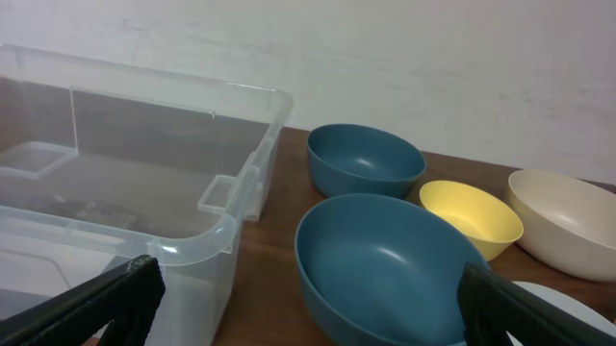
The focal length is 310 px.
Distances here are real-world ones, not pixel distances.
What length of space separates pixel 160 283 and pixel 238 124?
312mm

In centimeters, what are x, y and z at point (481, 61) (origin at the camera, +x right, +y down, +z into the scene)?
(29.3, -18.3, 51.5)

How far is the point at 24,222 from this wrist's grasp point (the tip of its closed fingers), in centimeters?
15.0

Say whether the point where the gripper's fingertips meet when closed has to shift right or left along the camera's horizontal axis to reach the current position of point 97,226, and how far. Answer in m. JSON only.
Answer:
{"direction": "left", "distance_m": 0.102}

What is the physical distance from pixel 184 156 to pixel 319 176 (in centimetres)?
18.2

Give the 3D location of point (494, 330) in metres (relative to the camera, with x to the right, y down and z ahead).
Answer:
(0.048, 0.041, 0.079)

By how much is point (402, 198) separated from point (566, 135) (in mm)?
394

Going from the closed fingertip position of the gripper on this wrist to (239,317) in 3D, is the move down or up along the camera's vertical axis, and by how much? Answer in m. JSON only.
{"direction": "down", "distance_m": 0.089}

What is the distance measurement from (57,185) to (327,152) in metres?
0.353

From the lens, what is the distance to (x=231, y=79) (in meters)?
0.569

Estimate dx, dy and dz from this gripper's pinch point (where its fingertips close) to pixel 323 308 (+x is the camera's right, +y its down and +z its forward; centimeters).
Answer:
(1.3, 6.2, 12.5)

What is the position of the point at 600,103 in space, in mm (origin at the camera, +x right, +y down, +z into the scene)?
(501, -116, 526)

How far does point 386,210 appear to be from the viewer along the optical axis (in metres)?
0.333

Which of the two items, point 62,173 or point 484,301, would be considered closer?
point 484,301

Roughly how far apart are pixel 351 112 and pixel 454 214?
0.258 meters

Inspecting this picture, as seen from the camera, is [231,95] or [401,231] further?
[231,95]

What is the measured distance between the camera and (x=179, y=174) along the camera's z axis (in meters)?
0.420

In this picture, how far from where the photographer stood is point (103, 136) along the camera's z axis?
0.403m

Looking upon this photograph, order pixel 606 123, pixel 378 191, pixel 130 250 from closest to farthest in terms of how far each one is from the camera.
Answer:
pixel 130 250
pixel 378 191
pixel 606 123

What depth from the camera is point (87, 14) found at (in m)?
0.544

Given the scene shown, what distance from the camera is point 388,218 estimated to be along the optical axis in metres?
0.335

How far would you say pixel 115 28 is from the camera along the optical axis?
0.549m

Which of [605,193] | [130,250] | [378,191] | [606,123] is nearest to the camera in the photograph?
[130,250]

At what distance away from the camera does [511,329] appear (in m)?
0.069

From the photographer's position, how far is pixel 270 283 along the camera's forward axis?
300 mm

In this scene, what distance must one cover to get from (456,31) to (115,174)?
0.547 m

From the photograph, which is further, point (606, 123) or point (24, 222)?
point (606, 123)
